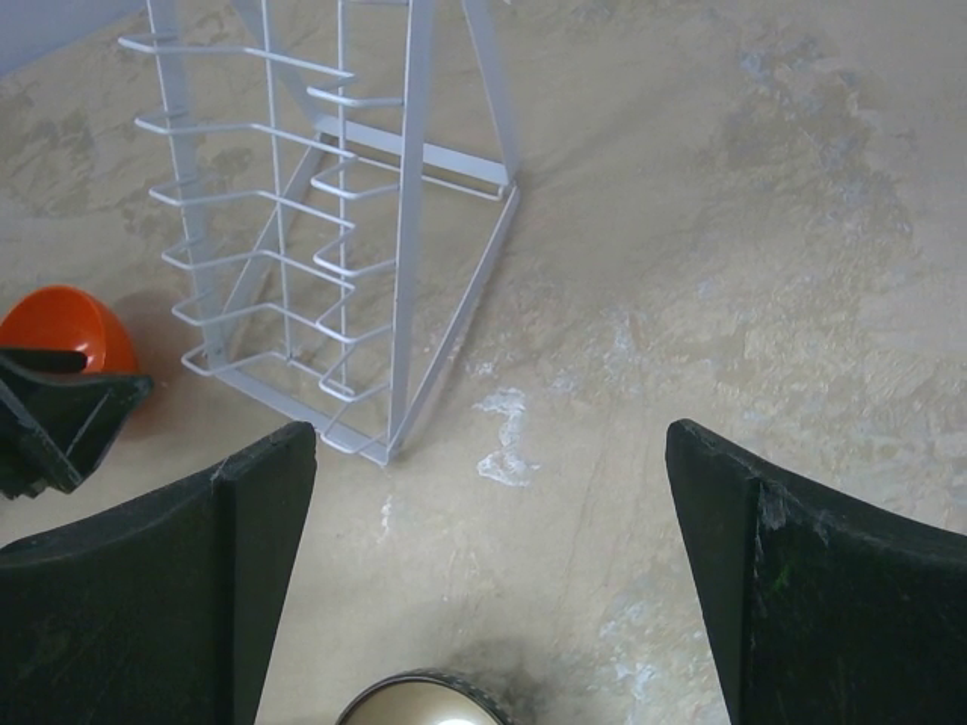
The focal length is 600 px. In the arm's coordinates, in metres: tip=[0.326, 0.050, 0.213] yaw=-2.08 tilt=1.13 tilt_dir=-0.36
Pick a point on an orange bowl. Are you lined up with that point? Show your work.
Orange bowl: at (58, 317)
Spot straight below the gripper: (599, 470)
Error right in the picture ~ -0.381 m
Error up in the picture ~ 0.115 m
Picture right, in the arm's axes = (cos(yaw), sin(yaw)) = (cos(-2.08), sin(-2.08)) = (-0.487, -0.873)
Picture up, in the arm's axes = (-sin(yaw), cos(yaw)) = (0.873, -0.487)
Move = error right * picture right + error up * picture up = -0.381 * (-0.487, -0.873) + 0.115 * (0.873, -0.487) = (0.286, 0.277) m
Goal = tip + move = (0.326, 0.050) + (0.286, 0.277) = (0.612, 0.327) m
Distance to move = sqrt(0.286**2 + 0.277**2) = 0.398 m
Lined up (within 0.02 m)? 0.398 >= 0.02, so no
